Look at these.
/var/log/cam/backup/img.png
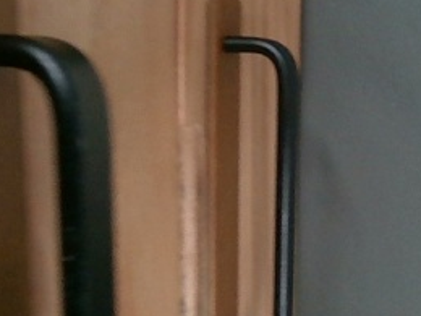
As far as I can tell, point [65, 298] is 0.136 m from the camera.
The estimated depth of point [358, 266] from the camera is 0.403 m.
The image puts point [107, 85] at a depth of 0.200 m.
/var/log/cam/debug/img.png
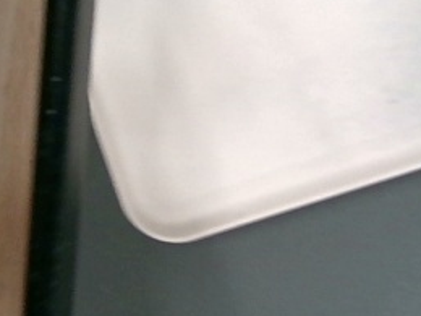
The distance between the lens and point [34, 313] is 0.132 m.
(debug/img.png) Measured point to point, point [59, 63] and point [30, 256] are 0.040 m apart.
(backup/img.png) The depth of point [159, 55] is 0.230 m.
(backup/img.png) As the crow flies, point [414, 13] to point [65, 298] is 0.299 m.
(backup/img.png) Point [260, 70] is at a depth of 0.318 m.
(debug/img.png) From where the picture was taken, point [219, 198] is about 0.406 m away.
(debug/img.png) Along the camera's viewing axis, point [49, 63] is 0.126 m out.
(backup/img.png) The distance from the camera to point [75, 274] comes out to 0.134 m.
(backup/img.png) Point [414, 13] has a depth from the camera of 0.365 m.
